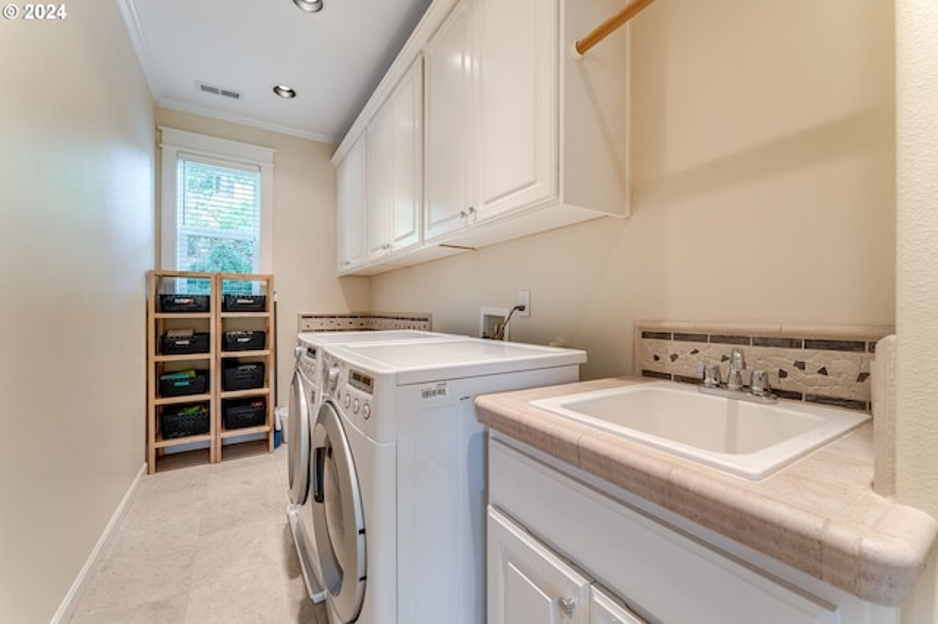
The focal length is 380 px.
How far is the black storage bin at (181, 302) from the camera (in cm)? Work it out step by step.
Endpoints: (157, 303), (210, 303)
Real size ≈ 37.8 cm
Apparent size = 210 - 157 = 53 px
Depth = focal length * real size / apparent size = 380 * 37.8 / 53 = 271.0 cm
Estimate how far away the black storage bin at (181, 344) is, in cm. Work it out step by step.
Endpoints: (158, 344), (209, 343)
Real size ≈ 36.8 cm
Apparent size = sqrt((209 - 158)^2 + (344 - 343)^2) = 51 px
Depth = focal length * real size / apparent size = 380 * 36.8 / 51 = 274.2 cm
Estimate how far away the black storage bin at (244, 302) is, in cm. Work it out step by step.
Endpoints: (221, 303), (266, 303)
Real size ≈ 34.8 cm
Apparent size = 266 - 221 = 45 px
Depth = focal length * real size / apparent size = 380 * 34.8 / 45 = 293.9 cm
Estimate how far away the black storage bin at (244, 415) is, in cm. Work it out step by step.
Endpoints: (221, 413), (267, 413)
Real size ≈ 34.8 cm
Apparent size = 267 - 221 = 46 px
Depth = focal length * real size / apparent size = 380 * 34.8 / 46 = 287.5 cm
